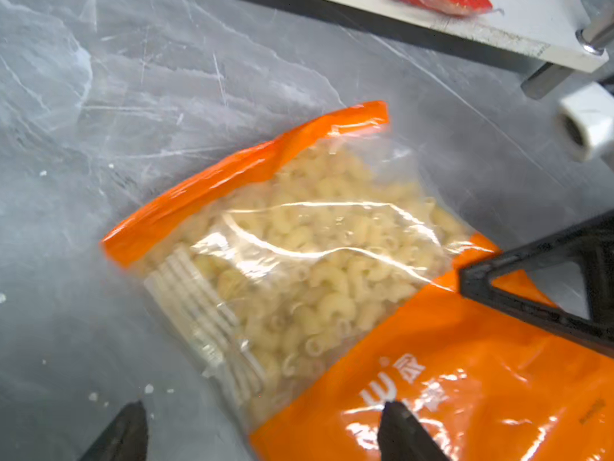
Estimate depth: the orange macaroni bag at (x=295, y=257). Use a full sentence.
Measured from the camera, the orange macaroni bag at (x=295, y=257) is 21 cm away.
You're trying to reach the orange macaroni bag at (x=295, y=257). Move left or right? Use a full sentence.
The lateral correction needed for the orange macaroni bag at (x=295, y=257) is to the right.
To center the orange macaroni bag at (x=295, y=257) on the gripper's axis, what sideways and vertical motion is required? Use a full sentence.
To center the orange macaroni bag at (x=295, y=257) on the tool axis, the gripper moves 2 cm right and 3 cm down.
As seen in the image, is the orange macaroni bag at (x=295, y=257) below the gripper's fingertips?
No.
